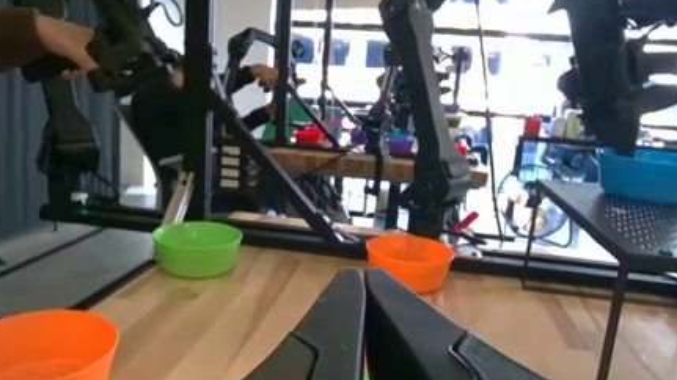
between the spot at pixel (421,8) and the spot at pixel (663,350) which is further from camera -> My answer is the spot at pixel (421,8).
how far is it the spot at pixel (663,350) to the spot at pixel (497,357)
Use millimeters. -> Close to 602 mm.
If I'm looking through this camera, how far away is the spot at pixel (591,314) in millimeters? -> Close to 631 mm.
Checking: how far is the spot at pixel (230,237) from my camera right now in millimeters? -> Roughly 715 mm from the viewpoint.
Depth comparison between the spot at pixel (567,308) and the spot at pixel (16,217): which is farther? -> The spot at pixel (16,217) is further.
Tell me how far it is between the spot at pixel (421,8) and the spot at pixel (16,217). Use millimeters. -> Around 2940 mm.
